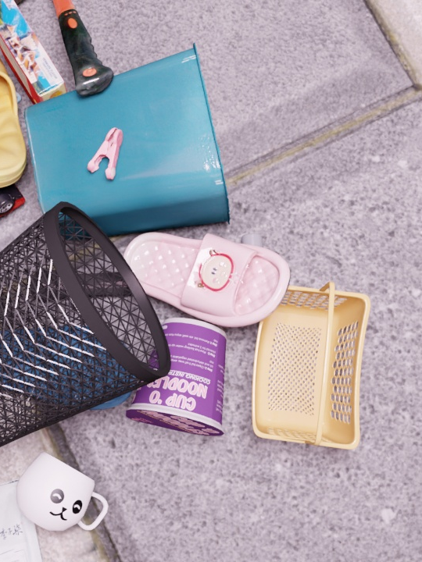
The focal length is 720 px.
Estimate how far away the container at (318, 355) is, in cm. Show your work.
Edges: (329, 281), (329, 447)
Real span ~ 19.8 cm
Span in pixels = 447 - 281 = 166 px
Depth = focal length * real span / span in pixels = 720 * 19.8 / 166 = 85.9 cm
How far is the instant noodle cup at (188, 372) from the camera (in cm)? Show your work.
Edges: (175, 317), (176, 430)
Real span ~ 14.1 cm
Span in pixels = sqrt((176 - 175)**2 + (430 - 317)**2) = 113 px
Depth = focal length * real span / span in pixels = 720 * 14.1 / 113 = 89.8 cm
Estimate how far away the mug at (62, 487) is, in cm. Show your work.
Edges: (21, 476), (100, 522)
Real span ~ 11.3 cm
Span in pixels = sqrt((100 - 21)**2 + (522 - 476)**2) = 91 px
Depth = focal length * real span / span in pixels = 720 * 11.3 / 91 = 89.4 cm
